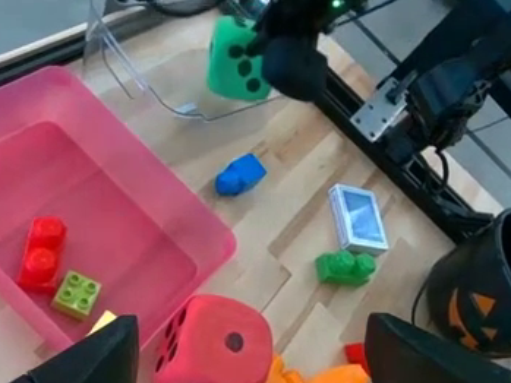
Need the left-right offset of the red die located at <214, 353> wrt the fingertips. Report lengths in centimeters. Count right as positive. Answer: -1.0
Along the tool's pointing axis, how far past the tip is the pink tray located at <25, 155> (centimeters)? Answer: 38.1
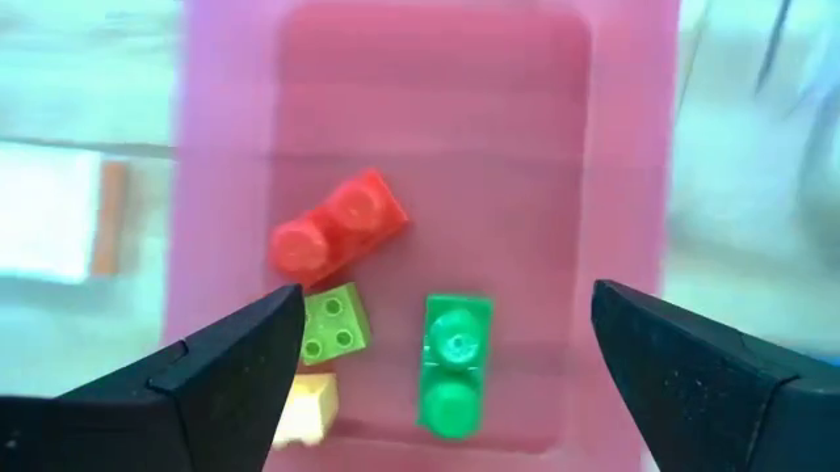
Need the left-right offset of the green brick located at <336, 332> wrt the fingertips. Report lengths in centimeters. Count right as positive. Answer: -5.1
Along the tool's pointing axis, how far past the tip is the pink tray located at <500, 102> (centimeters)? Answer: 14.0
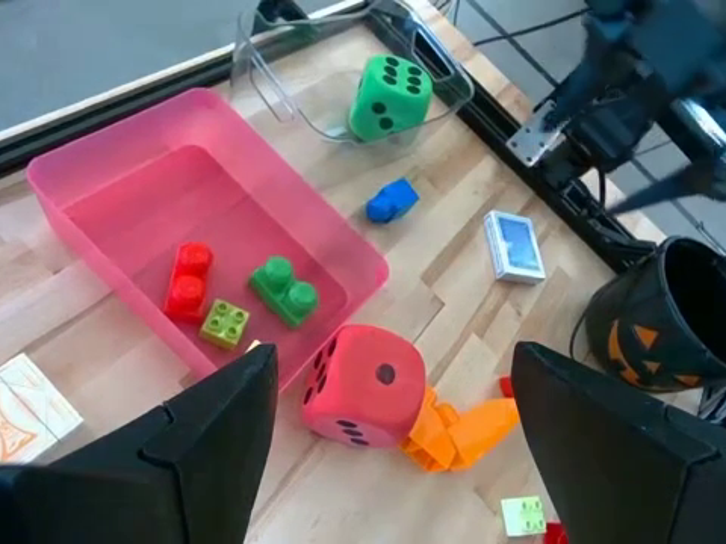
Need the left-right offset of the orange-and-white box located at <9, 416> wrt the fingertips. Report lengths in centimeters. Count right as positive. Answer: -24.3
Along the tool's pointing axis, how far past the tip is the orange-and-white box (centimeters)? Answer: 17.7
